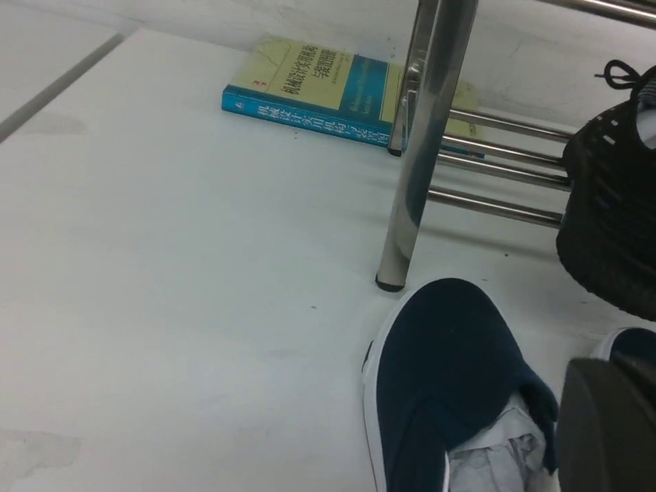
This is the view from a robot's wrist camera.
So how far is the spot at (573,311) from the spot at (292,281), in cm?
approximately 21.6 centimetres
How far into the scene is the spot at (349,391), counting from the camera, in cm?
approximately 36.9 centimetres
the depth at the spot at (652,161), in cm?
approximately 34.7 centimetres
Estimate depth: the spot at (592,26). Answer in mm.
approximately 735 millimetres
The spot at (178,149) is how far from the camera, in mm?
approximately 576 millimetres
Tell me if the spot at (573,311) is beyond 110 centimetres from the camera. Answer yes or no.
no
